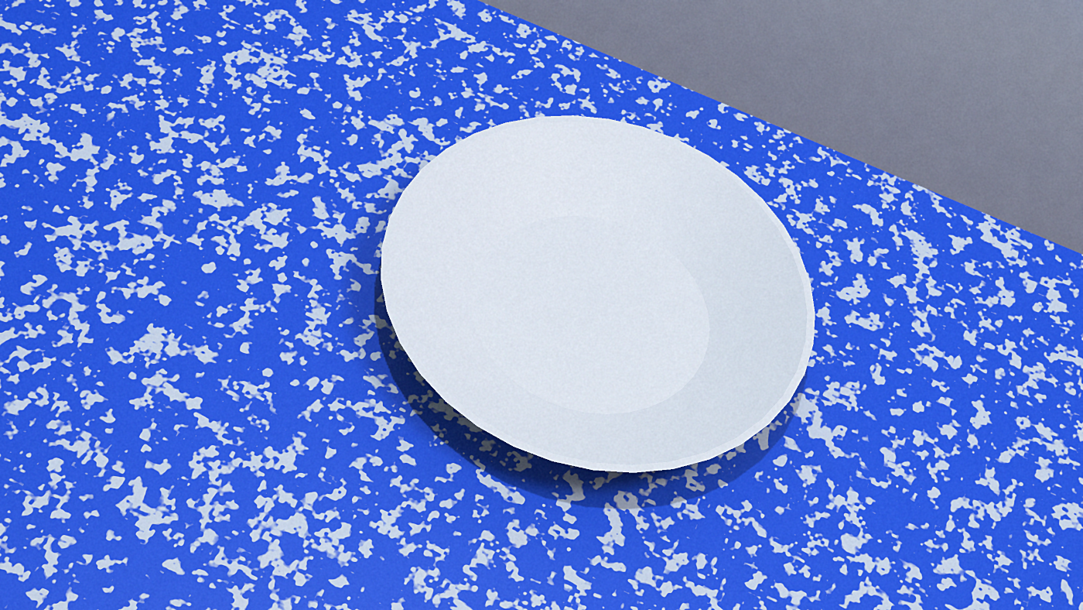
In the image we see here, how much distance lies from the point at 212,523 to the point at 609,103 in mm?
253

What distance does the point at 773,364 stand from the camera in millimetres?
644

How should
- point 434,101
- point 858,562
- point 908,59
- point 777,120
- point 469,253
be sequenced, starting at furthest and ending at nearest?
point 777,120, point 908,59, point 434,101, point 469,253, point 858,562

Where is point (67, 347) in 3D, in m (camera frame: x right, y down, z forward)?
(-0.165, 0.015, 0.616)

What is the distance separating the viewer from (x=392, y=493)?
605 millimetres

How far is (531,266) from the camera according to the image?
2.192ft

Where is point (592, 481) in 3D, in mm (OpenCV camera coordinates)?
(18, 62, 621)

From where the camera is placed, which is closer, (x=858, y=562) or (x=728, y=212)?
(x=858, y=562)

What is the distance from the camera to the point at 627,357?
0.651 m

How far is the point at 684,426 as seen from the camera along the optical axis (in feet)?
2.057

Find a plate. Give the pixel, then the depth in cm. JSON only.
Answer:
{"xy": [597, 293], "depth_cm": 66.6}

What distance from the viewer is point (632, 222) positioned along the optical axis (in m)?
0.689

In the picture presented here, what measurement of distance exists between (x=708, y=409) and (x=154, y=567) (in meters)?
0.201

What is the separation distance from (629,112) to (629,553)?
0.675 ft

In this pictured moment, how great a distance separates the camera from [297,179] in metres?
0.679

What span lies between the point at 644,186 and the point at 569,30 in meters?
0.266

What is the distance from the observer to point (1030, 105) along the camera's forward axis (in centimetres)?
85.8

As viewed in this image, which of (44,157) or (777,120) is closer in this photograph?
(44,157)
